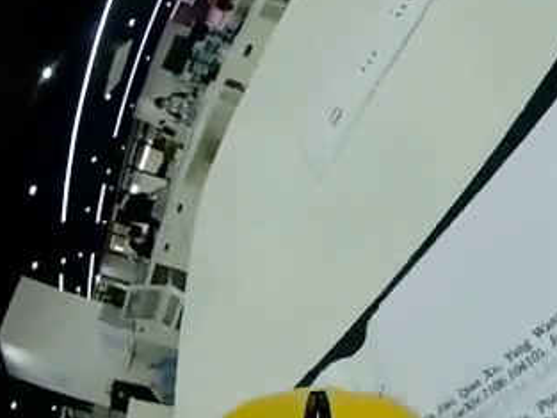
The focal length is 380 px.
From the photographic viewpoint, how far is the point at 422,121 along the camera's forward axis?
153mm

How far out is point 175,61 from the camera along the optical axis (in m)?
5.213

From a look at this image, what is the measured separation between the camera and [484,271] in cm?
8.8

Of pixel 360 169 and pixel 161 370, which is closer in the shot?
pixel 360 169

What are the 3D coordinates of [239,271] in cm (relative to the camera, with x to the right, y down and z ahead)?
(-3.8, 6.0, 35.8)

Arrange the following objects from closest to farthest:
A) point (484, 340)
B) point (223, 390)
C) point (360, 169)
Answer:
point (484, 340) < point (360, 169) < point (223, 390)

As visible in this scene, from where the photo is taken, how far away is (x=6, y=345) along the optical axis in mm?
3296

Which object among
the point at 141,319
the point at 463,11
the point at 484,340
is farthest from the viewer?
the point at 141,319

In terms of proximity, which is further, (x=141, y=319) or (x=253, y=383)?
(x=141, y=319)

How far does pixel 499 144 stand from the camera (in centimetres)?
10.2

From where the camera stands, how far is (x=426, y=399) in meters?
0.089

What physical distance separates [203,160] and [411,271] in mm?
2692

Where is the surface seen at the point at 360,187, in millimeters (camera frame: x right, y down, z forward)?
(41, -11, 188)

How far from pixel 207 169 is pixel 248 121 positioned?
2.104 metres

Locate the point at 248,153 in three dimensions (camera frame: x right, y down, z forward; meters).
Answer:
(-0.042, -0.076, 0.512)

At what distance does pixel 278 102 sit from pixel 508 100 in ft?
1.173

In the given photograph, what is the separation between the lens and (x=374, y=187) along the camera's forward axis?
0.174 meters

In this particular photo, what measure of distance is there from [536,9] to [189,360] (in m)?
0.519

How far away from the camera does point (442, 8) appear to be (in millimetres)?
161

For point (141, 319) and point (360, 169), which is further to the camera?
point (141, 319)

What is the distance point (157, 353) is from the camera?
3.548 metres

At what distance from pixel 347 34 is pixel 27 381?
16.908 ft

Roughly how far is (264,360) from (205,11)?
493.5 cm
